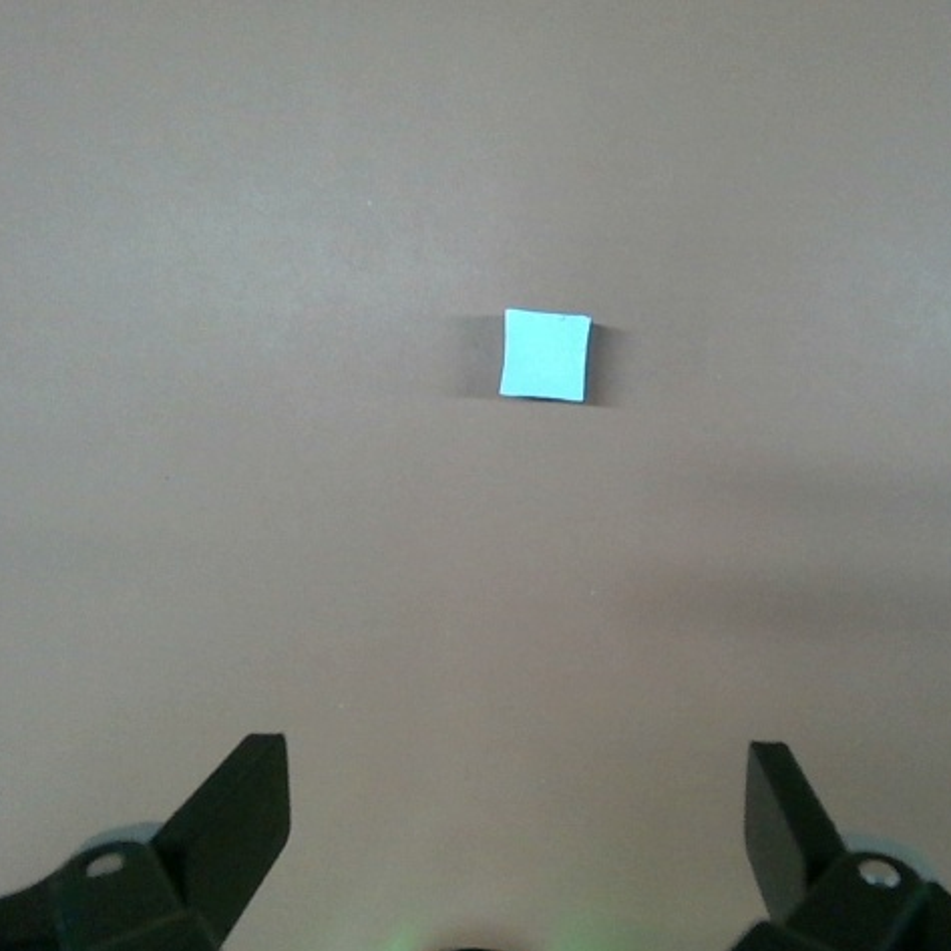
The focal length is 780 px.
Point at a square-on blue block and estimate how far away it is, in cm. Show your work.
Position in the image: (545, 346)
Opposite edges: (541, 396), (548, 314)
Size in pixels = √((548 − 541)² + (396 − 314)²) = 82 px
True size ≈ 5.8 cm
Distance from the camera = focal length × true size ÷ size in pixels = 780 × 5.8 ÷ 82 = 55.2 cm
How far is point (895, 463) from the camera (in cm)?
62.0
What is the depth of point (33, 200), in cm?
58.9
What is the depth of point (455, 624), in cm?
64.1
